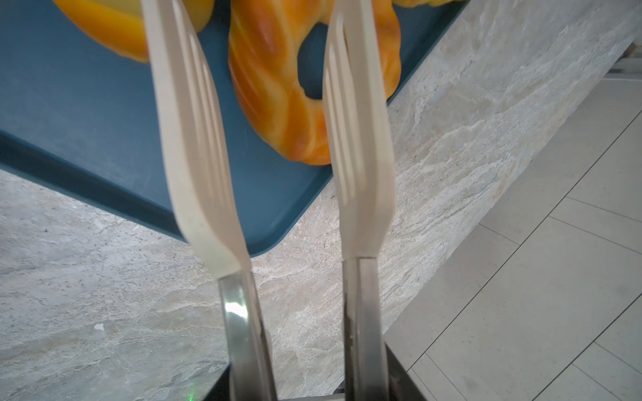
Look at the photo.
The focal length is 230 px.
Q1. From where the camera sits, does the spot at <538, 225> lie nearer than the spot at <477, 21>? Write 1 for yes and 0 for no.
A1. 0

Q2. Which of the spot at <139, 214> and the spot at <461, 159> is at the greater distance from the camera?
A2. The spot at <461, 159> sits farther back.

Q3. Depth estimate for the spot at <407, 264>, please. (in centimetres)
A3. The depth is 32.2 cm.

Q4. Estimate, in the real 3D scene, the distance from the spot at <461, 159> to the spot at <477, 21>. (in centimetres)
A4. Close to 12.4 cm.

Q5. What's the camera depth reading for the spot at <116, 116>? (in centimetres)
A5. Roughly 11.2 cm.

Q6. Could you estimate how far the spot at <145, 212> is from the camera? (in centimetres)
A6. Its depth is about 13.4 cm.

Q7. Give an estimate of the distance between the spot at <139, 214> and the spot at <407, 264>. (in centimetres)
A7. Around 31.3 cm, point to point.

